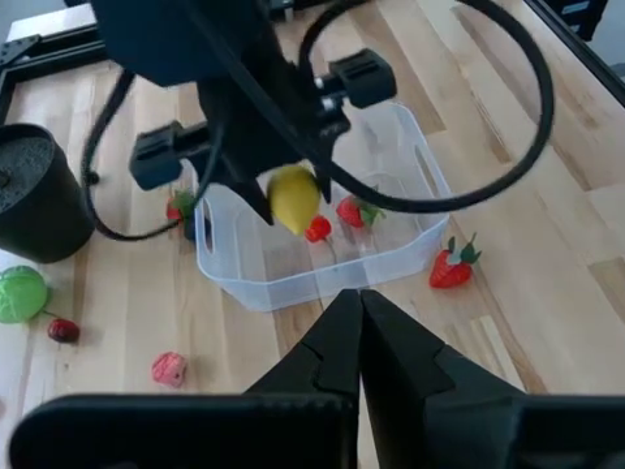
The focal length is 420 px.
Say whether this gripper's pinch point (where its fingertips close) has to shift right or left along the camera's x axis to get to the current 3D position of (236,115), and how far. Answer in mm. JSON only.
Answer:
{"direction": "left", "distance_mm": 59}

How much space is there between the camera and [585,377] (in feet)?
0.97

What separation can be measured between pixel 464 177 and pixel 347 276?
0.539 ft

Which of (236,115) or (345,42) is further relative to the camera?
(345,42)

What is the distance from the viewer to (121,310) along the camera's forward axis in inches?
15.32

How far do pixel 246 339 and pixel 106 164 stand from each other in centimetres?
29.0

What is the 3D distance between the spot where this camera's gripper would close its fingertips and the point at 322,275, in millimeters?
222

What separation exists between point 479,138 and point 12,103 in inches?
24.39

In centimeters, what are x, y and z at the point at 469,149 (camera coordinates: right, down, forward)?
(16.1, -8.7, 42.7)

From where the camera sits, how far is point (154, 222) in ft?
1.45

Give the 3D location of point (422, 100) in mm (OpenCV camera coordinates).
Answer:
(125, -152, 475)

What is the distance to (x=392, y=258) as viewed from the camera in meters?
0.33

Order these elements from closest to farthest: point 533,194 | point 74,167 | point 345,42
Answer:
1. point 533,194
2. point 74,167
3. point 345,42

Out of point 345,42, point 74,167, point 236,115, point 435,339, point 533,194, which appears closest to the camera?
point 435,339

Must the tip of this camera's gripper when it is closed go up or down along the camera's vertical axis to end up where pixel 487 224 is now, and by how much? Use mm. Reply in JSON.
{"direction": "up", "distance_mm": 29}

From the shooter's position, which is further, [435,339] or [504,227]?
[504,227]

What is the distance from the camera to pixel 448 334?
329 millimetres

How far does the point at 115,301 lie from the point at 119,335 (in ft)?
0.12

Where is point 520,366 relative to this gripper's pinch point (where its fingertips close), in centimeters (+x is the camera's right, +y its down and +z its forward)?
(14.2, 7.9, 19.9)

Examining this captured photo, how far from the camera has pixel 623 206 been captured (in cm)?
36.4

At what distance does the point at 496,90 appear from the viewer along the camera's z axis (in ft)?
1.53

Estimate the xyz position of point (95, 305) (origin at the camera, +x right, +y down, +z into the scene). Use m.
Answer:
(-0.201, 0.066, 0.396)

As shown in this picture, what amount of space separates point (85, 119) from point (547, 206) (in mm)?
551

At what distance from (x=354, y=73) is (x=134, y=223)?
311mm

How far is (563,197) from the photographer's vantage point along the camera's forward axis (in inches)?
14.91

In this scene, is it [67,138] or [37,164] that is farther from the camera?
[67,138]

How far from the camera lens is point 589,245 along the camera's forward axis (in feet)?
1.15
